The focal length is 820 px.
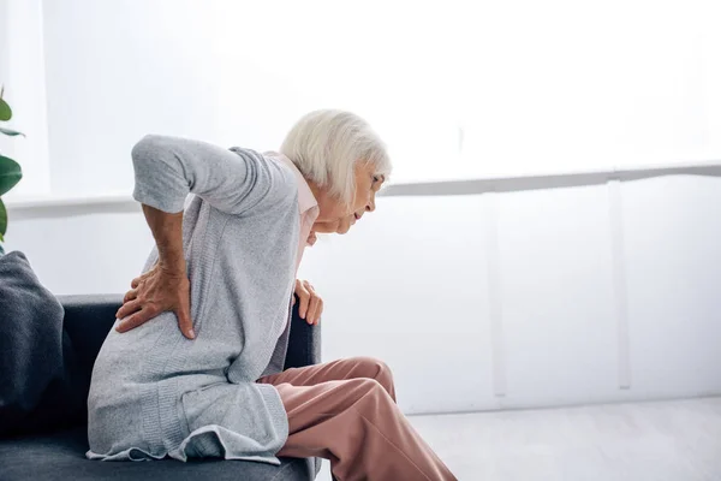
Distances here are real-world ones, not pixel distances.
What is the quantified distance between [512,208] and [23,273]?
2001mm

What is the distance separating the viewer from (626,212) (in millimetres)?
3266

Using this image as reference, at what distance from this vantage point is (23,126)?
3.33 m

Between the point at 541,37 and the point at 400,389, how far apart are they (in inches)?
61.3

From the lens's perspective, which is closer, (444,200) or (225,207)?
(225,207)

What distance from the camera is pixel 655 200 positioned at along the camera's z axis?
326 cm

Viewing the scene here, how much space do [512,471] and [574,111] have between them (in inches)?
64.0

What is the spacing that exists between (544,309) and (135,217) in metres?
1.70

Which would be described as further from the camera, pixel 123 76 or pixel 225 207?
pixel 123 76

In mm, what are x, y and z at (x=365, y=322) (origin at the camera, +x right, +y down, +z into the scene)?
(22, 334, 3316)

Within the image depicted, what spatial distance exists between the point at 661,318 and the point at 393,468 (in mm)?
2148

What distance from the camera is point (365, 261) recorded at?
3.30 m

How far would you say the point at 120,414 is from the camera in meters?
1.42

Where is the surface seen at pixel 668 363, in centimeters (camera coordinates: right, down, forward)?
(123, 49, 326)

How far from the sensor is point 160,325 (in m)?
1.49

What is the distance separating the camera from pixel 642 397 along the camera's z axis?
10.7 ft

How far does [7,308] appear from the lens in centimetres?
170

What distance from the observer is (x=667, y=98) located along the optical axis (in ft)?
11.0

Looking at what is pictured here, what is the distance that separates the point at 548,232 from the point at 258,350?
199 centimetres

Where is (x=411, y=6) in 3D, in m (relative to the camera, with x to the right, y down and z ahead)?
(0.21, -0.98, 3.41)

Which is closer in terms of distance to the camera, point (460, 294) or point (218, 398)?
point (218, 398)
